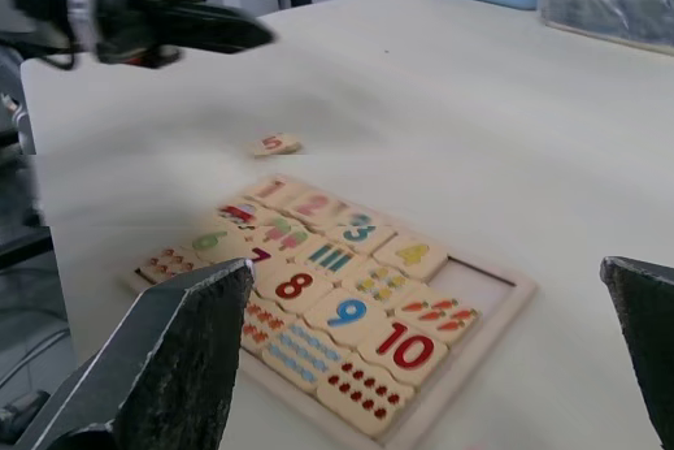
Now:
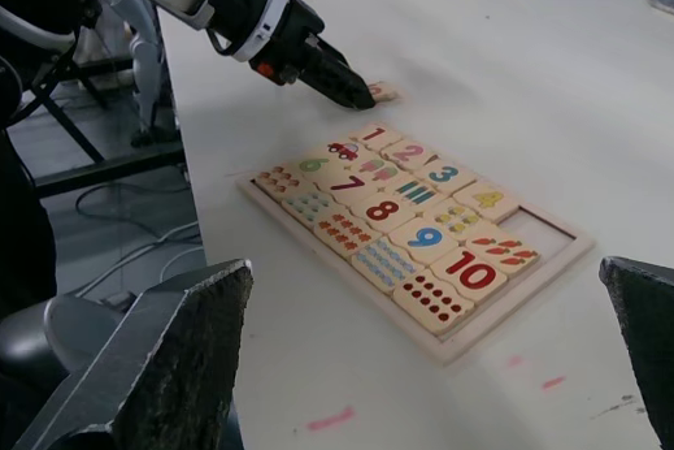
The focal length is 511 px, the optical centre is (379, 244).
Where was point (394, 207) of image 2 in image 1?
[307, 280]
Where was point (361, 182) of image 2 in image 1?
[267, 255]
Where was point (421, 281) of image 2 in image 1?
[348, 370]
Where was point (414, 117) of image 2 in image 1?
[320, 168]
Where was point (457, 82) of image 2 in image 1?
[362, 123]
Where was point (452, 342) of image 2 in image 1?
[395, 444]
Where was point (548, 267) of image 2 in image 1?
[491, 326]
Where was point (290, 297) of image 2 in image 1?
hidden
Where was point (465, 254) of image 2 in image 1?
[396, 326]
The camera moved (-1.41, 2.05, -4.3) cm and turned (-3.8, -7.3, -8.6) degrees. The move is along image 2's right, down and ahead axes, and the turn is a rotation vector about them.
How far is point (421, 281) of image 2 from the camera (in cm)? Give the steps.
Match in image 1: (348, 370)
Lens distortion: small
Corrected for the turn = (348, 370) rotated by (3.8, 7.3, 8.6) degrees = (397, 333)
Parallax in y = 333 − 281 = 52 px
Pixels from centre = 333 − 244 = 89 px
Depth = (focal length × move down − pixels from centre × move ahead) / parallax = (511 × 2.05 − 89 × (-4.3)) / 52 = (1047.55 − (-382.7)) / 52 = 1430.25 / 52 = 27.5 cm
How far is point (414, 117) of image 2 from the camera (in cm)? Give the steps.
Match in image 1: (320, 168)
Lens distortion: small
Corrected for the turn = (320, 168) rotated by (3.8, 7.3, 8.6) degrees = (399, 130)
Parallax in x = 399 − 414 = -15 px
Pixels from centre = 399 − 379 = 20 px
Depth = (focal length × move right − pixels from centre × move ahead) / parallax = (511 × (-1.41) − 20 × (-4.3)) / (-15) = (-720.51 − (-86)) / (-15) = -634.51 / (-15) = 42.3 cm
